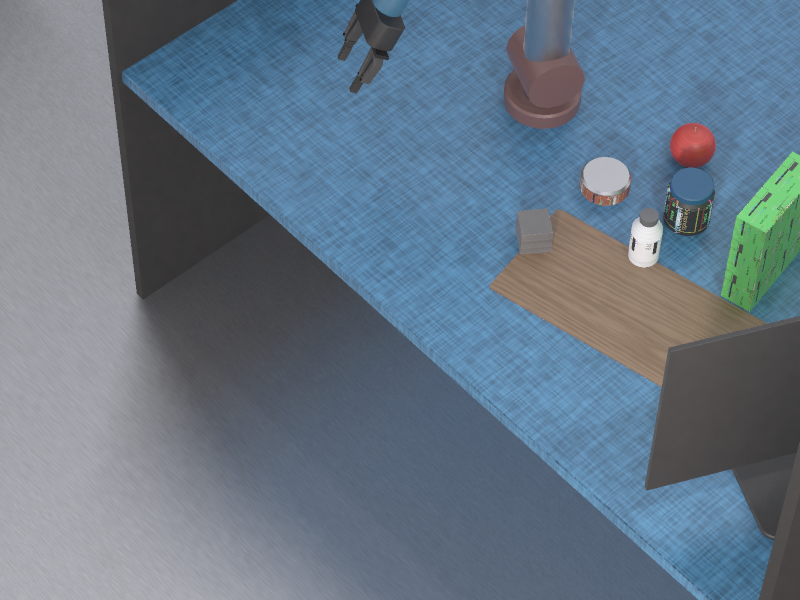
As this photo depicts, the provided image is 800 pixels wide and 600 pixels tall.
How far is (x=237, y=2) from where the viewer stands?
4.33 metres

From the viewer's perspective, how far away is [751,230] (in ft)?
12.42

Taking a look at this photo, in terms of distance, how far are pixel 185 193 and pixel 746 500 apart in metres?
1.40

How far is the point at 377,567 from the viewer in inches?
172.39

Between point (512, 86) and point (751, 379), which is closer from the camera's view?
point (751, 379)

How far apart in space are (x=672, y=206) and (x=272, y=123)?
2.314 feet

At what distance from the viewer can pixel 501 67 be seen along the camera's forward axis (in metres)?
4.25

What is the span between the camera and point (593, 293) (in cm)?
394.6

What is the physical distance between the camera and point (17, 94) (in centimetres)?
505.7

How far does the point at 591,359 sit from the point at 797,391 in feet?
1.50

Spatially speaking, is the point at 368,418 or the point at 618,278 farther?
the point at 368,418

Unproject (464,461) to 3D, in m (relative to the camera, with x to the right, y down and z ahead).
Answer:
(0.120, 0.301, 4.520)

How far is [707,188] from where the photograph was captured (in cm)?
396.2

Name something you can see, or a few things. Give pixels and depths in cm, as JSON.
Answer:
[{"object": "block", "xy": [534, 231], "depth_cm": 395.6}, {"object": "bottle", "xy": [645, 239], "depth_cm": 392.2}]

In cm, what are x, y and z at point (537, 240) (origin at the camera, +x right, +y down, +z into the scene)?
(22.5, -9.7, 396.6)

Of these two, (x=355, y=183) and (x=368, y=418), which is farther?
(x=368, y=418)

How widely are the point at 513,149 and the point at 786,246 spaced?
1.677 ft

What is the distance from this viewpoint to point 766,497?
3702 mm
